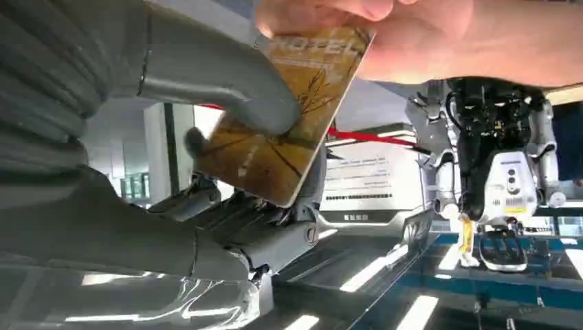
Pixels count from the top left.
The camera's distance to point (480, 231) comes out to 1.74 m.
The camera's distance to point (497, 251) comes out to 1.68 m.
Going straight from point (497, 251) to point (480, 231) covers 0.13 m.
